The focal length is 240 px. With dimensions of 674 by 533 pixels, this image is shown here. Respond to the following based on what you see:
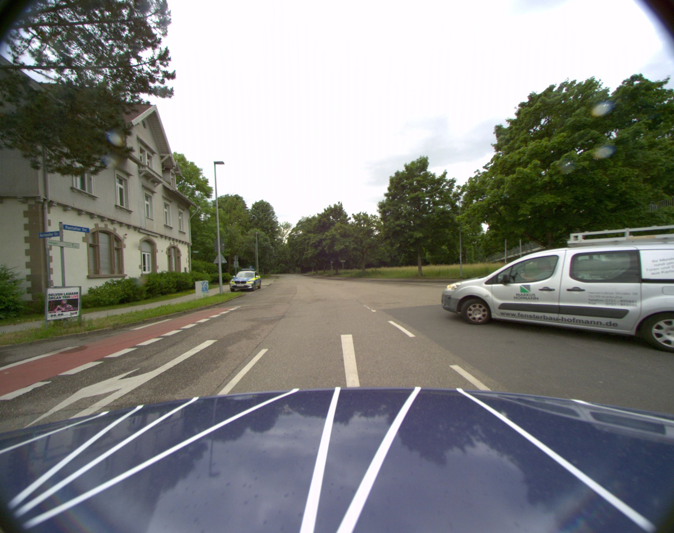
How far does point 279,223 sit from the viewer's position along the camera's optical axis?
73.2 metres

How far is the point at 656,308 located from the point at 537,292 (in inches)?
55.8

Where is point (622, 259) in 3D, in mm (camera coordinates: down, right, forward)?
(-158, 4721, 3928)

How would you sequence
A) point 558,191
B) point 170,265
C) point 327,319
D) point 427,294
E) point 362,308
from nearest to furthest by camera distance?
point 327,319
point 362,308
point 427,294
point 558,191
point 170,265

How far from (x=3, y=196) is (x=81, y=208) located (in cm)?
242

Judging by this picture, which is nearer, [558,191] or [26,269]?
[26,269]

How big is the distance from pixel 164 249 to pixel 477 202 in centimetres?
2608

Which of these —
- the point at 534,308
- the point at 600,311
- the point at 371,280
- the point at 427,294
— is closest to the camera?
the point at 600,311

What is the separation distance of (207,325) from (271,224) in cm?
5772

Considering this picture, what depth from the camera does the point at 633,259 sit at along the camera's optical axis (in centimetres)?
387

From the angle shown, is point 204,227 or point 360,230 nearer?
point 360,230

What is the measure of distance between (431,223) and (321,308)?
1824 centimetres

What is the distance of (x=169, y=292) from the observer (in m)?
15.5

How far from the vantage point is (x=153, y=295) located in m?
14.0

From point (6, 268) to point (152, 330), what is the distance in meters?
8.12

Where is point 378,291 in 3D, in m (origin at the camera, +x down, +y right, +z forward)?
(1.40, 2.57, 15.14)

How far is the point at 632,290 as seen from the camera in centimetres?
376

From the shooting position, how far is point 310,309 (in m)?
9.59

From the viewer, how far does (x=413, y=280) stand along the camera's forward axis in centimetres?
2443

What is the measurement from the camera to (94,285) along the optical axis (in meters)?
12.5

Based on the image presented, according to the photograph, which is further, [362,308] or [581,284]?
[362,308]

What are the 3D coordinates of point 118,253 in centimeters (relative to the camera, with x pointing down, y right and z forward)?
(-99, -1355, 1461)

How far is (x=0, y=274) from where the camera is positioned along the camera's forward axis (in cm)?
882
